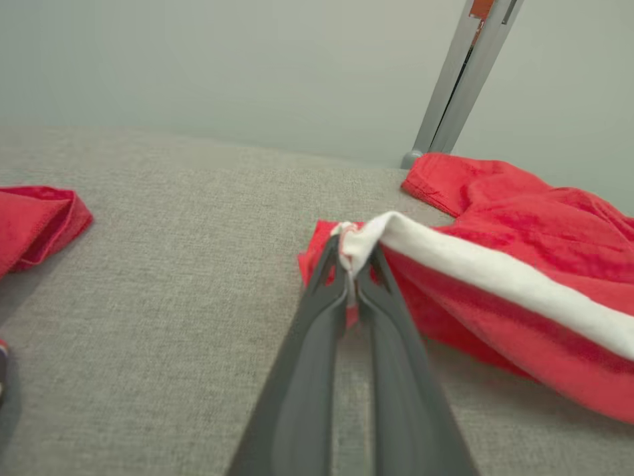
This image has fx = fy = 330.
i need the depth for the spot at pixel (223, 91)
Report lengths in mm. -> 531
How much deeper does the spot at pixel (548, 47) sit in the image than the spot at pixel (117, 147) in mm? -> 183
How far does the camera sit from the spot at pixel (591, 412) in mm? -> 149
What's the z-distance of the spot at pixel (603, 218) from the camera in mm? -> 228
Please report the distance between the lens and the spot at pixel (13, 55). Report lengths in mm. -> 510
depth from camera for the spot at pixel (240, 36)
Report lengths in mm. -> 471
